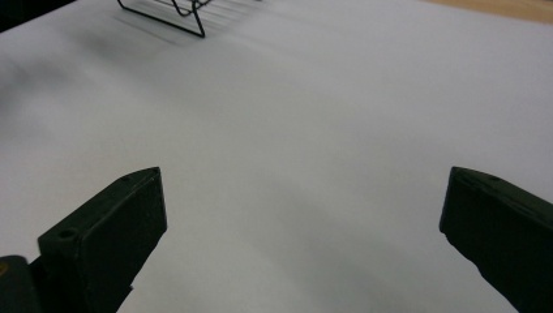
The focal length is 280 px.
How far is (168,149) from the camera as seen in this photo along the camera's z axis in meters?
0.233

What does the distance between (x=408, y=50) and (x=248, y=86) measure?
16.2cm

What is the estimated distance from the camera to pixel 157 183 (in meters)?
0.086

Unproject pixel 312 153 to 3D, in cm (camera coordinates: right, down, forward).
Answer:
(2.8, -0.3, 21.2)

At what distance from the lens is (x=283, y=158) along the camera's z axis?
0.696 ft

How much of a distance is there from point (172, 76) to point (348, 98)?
0.184 m

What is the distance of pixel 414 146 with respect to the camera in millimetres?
204

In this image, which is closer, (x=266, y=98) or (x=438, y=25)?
(x=266, y=98)

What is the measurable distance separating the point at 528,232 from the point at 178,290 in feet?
0.530

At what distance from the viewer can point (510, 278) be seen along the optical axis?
7.0cm

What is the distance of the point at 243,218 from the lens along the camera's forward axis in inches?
7.31

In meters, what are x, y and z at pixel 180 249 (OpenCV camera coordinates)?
(-0.059, 0.058, 0.177)

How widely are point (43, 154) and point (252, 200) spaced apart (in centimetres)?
20.0

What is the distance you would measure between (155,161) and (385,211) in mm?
175

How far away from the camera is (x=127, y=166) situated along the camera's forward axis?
8.95 inches

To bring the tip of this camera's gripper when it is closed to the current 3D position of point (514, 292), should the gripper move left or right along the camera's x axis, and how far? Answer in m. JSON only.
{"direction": "right", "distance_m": 0.050}

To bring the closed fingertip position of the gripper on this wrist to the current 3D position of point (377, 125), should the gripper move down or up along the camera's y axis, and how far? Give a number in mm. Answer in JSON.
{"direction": "up", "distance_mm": 33}

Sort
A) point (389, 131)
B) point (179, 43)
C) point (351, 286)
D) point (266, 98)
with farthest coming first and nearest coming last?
point (179, 43) > point (266, 98) > point (389, 131) > point (351, 286)

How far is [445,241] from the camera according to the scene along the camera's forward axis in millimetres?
160

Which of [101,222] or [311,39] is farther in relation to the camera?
[311,39]

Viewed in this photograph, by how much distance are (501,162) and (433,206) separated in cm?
6.1

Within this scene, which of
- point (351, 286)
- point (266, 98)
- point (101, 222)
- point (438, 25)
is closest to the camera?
point (101, 222)

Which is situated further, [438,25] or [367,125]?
[438,25]

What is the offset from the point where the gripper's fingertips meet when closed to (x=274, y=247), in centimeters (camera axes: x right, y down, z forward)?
(-0.9, 4.6, 5.9)

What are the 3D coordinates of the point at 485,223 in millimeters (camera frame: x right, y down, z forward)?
(56, 18, 75)

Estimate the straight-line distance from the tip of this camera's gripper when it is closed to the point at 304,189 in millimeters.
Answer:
83

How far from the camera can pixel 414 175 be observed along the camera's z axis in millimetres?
189
